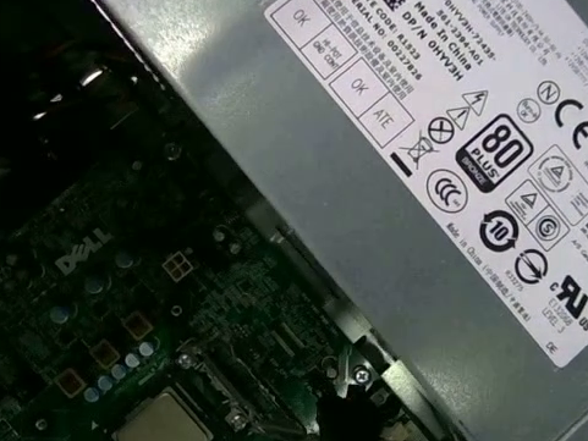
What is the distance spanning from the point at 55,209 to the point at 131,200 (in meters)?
0.033

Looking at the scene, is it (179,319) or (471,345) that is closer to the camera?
(471,345)

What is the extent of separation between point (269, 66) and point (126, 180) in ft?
0.509

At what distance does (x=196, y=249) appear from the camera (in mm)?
218

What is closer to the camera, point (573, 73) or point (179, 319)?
point (573, 73)

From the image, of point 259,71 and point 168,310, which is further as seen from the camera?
point 168,310

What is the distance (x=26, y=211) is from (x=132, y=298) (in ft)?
0.222

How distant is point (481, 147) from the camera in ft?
0.262

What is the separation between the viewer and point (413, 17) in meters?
0.079

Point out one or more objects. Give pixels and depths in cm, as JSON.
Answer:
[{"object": "power supply", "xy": [411, 221], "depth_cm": 7.9}]

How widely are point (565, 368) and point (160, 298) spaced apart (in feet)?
0.566

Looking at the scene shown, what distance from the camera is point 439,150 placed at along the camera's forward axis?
0.079 meters

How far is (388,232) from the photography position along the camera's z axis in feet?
0.259

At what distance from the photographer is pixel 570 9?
81mm

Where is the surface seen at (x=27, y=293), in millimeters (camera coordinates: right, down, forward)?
(-116, 32, 214)

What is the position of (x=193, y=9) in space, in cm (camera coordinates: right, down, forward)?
(-1.6, -3.4, 7.7)

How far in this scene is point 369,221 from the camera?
79 mm

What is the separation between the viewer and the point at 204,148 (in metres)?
0.222
